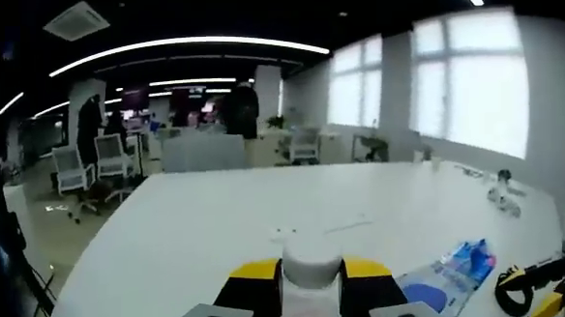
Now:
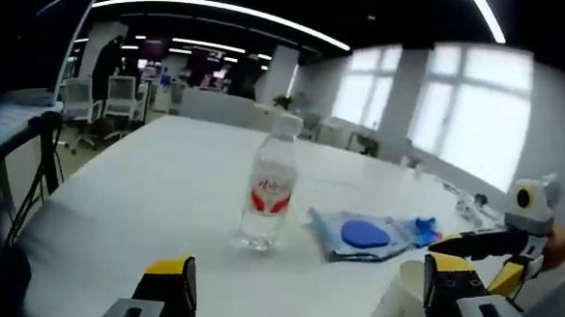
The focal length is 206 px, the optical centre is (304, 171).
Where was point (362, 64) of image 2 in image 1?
[345, 63]
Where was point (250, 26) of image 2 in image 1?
[224, 53]
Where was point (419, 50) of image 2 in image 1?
[399, 35]
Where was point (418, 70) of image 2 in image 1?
[403, 55]
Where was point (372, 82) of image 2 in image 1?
[361, 79]
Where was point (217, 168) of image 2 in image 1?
[211, 252]
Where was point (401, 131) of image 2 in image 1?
[403, 123]
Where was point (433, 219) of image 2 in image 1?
[483, 241]
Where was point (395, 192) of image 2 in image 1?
[426, 208]
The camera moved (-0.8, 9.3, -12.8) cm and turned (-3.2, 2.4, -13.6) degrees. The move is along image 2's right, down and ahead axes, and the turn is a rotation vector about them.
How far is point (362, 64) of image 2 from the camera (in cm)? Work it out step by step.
In image 1: (345, 63)
Lens distortion: too large to triangulate
Estimated depth ≈ 386.9 cm
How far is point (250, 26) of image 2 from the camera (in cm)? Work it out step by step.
In image 1: (224, 53)
Lens distortion: too large to triangulate
Estimated depth ≈ 403.7 cm
